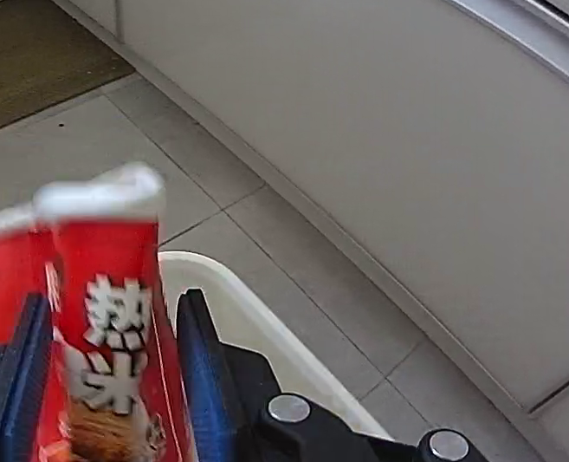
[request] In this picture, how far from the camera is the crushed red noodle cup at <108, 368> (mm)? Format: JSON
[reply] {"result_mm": 93}
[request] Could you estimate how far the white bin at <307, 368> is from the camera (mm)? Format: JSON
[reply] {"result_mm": 286}
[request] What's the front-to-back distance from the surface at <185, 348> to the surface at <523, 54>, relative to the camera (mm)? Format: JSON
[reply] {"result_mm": 235}
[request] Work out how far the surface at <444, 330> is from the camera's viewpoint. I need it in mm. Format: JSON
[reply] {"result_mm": 532}
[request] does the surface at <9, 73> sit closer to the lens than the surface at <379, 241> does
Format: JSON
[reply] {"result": false}
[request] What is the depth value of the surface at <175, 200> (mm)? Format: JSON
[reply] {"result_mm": 683}
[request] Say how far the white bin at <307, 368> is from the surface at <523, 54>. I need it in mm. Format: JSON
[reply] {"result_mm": 255}
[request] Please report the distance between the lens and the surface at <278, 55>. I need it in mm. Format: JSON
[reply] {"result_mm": 523}
